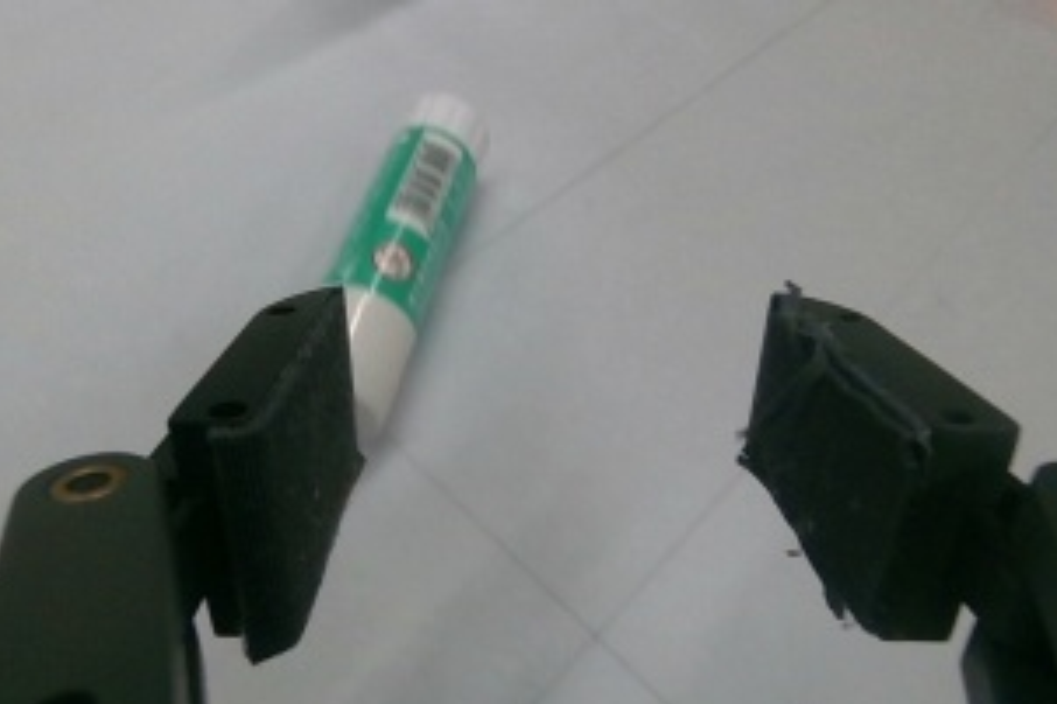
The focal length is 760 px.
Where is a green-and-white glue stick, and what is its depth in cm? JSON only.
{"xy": [397, 243], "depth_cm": 17.7}
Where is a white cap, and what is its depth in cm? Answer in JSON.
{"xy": [446, 113], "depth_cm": 20.1}
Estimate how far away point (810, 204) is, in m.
0.231
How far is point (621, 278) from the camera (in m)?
0.210
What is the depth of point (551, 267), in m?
0.210
